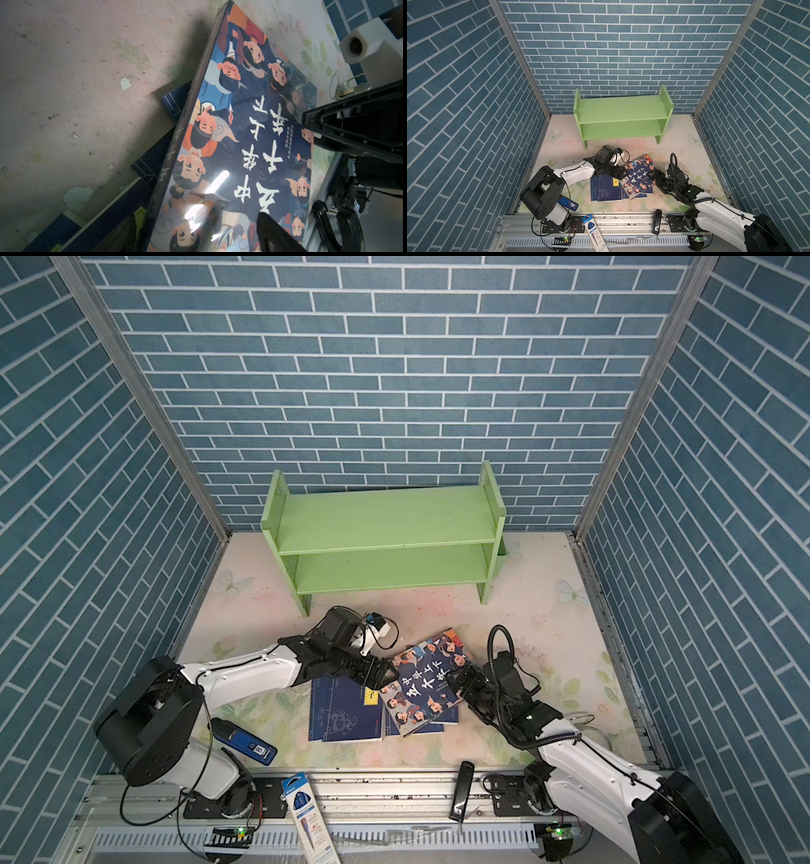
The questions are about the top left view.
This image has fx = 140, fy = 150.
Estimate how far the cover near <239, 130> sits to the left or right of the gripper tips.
4.4 cm right
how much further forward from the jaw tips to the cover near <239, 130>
6.2 cm
